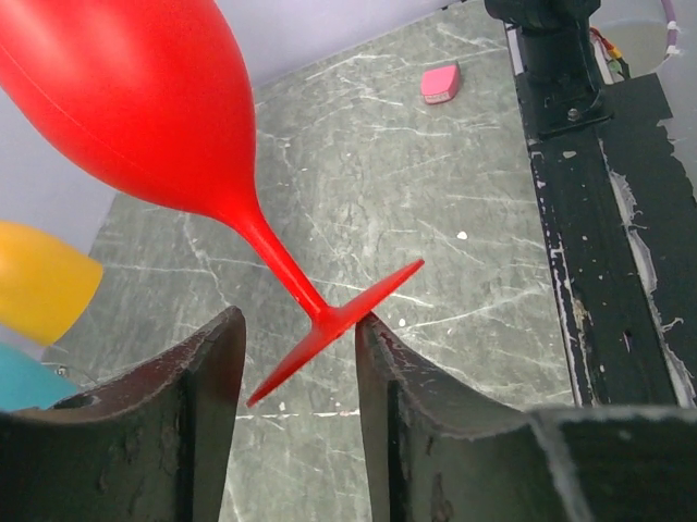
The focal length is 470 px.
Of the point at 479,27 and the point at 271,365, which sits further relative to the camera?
the point at 479,27

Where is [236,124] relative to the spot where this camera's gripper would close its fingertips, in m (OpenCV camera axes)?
(-0.022, -0.064, 0.006)

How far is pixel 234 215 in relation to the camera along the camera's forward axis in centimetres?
15.5

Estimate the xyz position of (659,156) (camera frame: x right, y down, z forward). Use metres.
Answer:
(0.270, -0.091, 0.423)

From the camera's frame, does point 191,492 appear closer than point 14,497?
No

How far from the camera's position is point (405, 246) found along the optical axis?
49.5 centimetres

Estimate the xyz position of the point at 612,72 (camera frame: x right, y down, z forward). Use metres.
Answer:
(0.275, -0.197, 0.506)

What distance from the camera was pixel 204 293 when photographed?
59.3 cm

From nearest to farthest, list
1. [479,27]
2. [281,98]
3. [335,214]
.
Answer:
[335,214]
[479,27]
[281,98]

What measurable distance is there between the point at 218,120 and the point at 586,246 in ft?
1.17

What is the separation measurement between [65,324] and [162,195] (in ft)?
0.88

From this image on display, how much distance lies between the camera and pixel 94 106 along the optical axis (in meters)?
0.14

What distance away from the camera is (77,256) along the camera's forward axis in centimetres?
37.1

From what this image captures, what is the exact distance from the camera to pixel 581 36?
0.47 metres

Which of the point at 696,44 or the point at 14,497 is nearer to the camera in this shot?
the point at 14,497

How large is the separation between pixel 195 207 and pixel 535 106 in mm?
455

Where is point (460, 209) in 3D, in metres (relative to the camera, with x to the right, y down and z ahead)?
(0.114, -0.053, 0.491)

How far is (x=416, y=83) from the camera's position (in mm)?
640

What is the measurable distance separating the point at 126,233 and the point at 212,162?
695 millimetres

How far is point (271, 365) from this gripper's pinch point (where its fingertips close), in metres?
0.35

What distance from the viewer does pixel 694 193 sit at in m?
0.39

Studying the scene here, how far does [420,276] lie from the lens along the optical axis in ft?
1.53

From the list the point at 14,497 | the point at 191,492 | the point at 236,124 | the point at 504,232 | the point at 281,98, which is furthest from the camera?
the point at 281,98

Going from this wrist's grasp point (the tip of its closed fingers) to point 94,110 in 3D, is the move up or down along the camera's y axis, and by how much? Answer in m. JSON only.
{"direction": "up", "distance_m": 0.064}

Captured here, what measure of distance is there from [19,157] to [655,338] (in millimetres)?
840

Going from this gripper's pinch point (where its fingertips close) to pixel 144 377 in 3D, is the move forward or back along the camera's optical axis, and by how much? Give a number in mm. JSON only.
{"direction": "back", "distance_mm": 61}

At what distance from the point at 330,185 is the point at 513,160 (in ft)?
0.72
